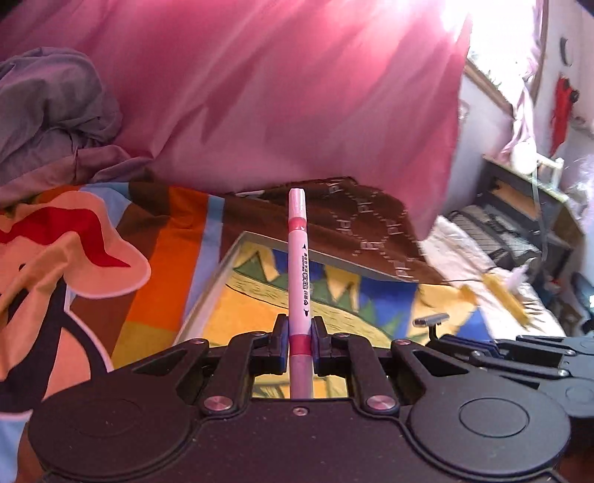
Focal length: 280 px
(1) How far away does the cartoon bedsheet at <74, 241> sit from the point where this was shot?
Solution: 23.3 centimeters.
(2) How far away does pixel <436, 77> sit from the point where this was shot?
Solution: 49.3 centimeters.
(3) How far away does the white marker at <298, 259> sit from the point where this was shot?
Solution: 15.6 centimeters.
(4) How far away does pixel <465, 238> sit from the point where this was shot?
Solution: 69.4 centimeters.
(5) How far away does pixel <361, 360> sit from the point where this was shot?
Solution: 8.2 centimeters.
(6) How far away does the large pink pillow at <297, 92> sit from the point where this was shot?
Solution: 52.1 centimeters.
